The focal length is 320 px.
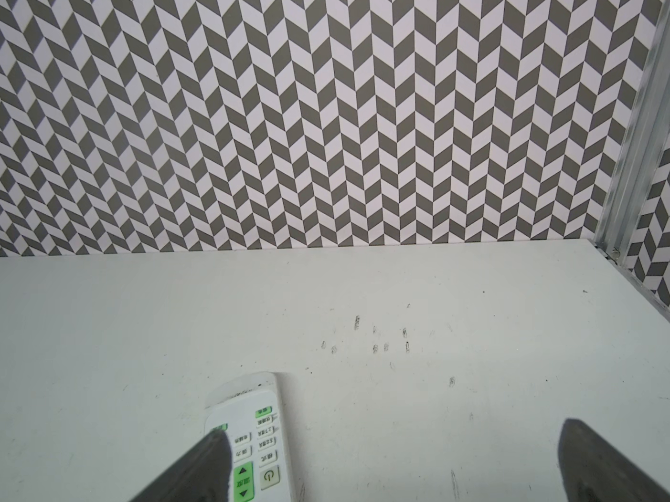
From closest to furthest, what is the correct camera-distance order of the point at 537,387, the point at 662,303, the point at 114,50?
the point at 537,387, the point at 662,303, the point at 114,50

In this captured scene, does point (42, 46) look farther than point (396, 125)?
Yes

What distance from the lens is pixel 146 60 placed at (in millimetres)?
450

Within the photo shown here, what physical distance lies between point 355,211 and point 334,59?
0.180m

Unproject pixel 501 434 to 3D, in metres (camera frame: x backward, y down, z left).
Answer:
(-0.207, 0.122, -0.118)

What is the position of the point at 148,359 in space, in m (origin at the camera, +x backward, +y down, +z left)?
(-0.341, 0.101, 0.177)

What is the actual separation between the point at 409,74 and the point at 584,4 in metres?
0.193

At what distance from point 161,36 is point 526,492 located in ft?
1.831

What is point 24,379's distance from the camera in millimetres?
350

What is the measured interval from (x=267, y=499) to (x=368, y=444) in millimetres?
71

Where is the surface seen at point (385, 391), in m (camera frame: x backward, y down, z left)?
(-0.256, 0.109, -0.043)

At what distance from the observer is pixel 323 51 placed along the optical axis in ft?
1.297

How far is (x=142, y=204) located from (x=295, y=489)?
18.59 inches

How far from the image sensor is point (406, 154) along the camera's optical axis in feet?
1.381

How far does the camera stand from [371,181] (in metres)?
0.446

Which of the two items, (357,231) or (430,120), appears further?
(357,231)

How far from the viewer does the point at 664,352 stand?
0.234 meters

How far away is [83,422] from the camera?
0.949ft

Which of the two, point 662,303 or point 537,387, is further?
point 662,303

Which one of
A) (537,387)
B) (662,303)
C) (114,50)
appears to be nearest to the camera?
(537,387)

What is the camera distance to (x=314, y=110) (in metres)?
0.425

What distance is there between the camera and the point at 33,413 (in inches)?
12.17

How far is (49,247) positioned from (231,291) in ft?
1.268
